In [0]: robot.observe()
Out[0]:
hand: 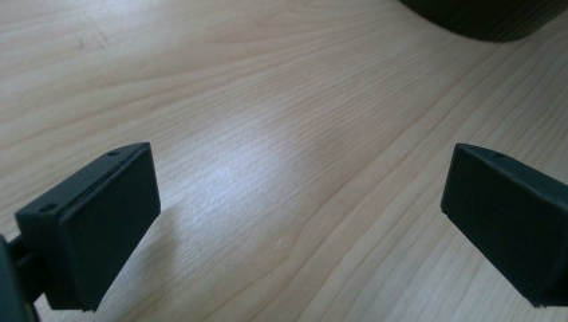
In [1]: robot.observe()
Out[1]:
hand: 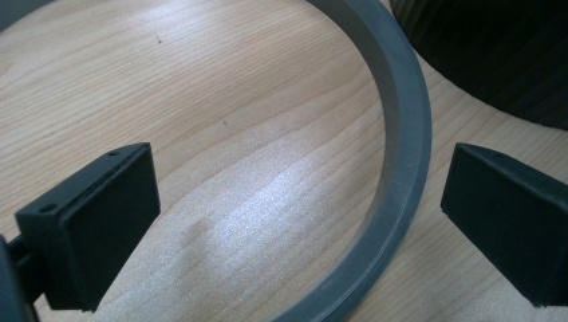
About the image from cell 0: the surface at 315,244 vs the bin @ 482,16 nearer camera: The surface at 315,244.
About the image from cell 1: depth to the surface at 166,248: 12.1cm.
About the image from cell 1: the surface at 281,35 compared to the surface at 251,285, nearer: The surface at 251,285.
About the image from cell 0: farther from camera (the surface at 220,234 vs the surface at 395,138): The surface at 395,138.
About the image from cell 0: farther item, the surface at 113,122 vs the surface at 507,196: The surface at 113,122.
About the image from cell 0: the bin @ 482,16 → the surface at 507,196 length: 20.2cm.
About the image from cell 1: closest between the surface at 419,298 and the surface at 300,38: The surface at 419,298.
